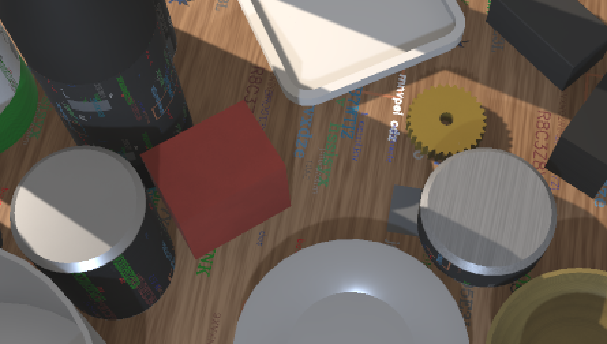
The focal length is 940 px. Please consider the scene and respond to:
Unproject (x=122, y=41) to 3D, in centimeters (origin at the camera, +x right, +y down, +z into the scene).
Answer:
(-9.2, -6.6, 47.5)

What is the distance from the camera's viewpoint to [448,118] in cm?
63.8

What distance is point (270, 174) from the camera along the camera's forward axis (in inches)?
22.00

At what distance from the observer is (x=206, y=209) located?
1.810ft

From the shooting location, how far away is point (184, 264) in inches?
24.03

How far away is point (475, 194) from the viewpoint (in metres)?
0.584

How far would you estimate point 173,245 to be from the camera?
616mm

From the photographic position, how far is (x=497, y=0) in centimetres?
64.1

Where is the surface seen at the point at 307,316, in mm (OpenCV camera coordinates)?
(3, 90, 590)

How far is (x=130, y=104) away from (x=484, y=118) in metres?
0.242

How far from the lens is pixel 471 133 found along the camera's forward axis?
0.624m

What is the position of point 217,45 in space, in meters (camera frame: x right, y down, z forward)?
(-0.062, -0.091, 0.673)

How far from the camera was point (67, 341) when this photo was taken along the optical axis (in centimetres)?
58.9
